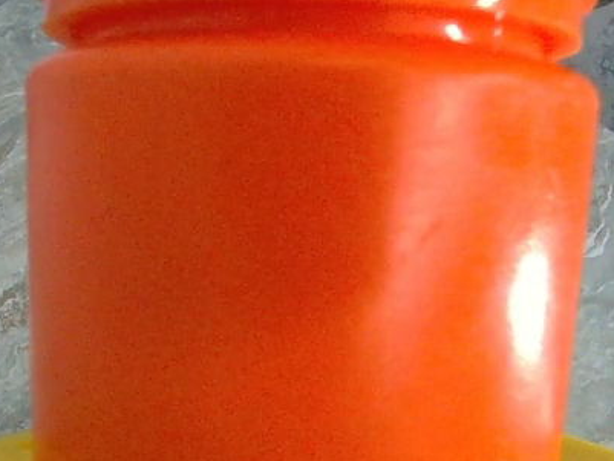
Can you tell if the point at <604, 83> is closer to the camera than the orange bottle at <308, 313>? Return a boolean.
False
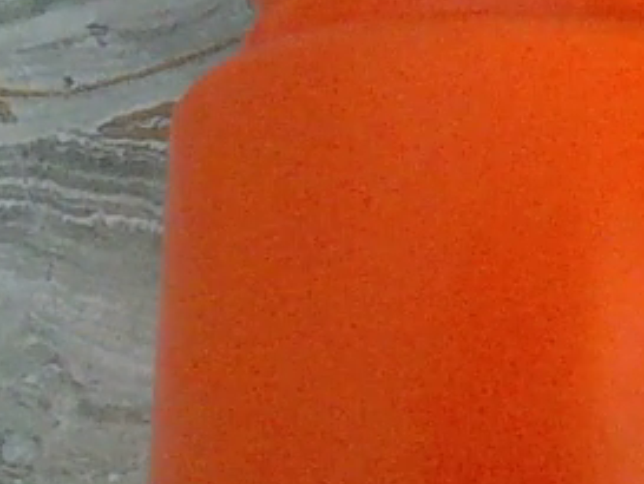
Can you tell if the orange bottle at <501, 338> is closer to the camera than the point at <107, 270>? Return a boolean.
True
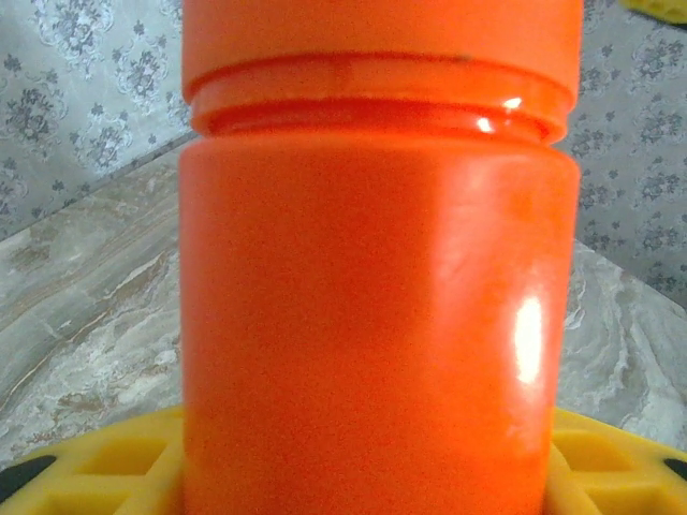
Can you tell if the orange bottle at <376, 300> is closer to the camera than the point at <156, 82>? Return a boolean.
True
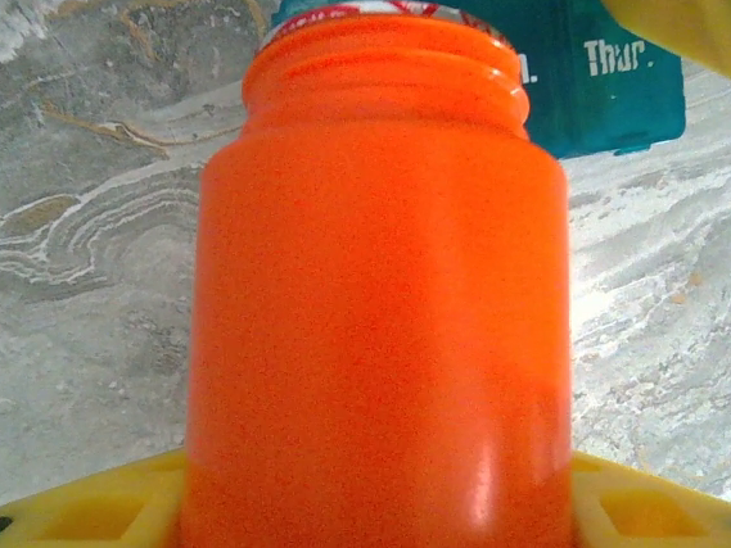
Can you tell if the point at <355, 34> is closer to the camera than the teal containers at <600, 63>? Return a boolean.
True
